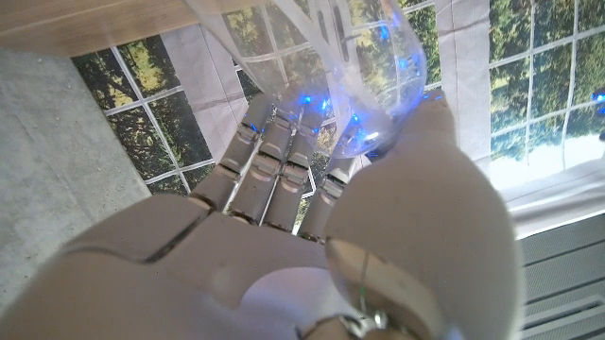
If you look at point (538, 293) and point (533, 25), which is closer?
point (533, 25)

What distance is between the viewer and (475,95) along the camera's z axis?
2.098 feet

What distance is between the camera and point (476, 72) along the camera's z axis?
0.620 meters

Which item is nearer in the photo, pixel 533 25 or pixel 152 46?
pixel 152 46

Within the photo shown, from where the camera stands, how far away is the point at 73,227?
0.445m

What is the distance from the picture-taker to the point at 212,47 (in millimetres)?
545

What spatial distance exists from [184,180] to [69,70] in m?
0.348

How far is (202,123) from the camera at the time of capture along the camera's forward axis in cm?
60.3

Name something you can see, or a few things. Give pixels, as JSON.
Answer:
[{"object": "bottle", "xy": [364, 70]}]

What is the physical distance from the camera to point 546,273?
1.306m

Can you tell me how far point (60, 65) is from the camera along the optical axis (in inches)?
19.43

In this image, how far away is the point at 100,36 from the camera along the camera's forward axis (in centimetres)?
44.8

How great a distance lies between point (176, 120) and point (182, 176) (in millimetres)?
156

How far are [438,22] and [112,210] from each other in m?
0.972

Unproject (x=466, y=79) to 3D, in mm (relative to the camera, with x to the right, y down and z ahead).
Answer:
(473, -267, 624)

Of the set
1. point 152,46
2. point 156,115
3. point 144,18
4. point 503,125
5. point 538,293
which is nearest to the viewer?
point 144,18

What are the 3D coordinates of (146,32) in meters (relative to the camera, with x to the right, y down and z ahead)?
(-0.366, -0.309, 0.487)

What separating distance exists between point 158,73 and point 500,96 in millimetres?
987
